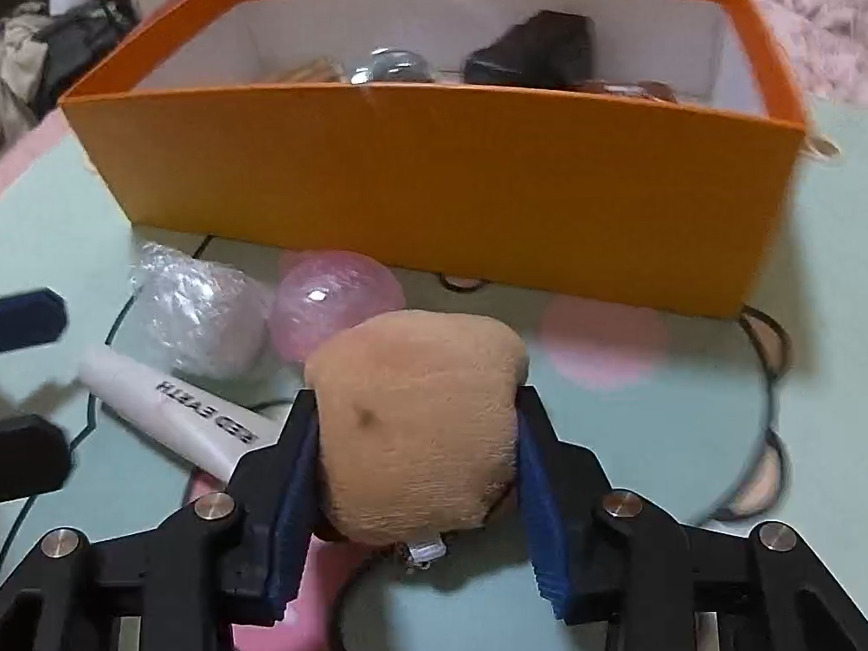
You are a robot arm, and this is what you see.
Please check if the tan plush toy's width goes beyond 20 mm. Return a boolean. true
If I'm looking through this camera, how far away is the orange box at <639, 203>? 112 mm
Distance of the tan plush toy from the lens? 101 mm
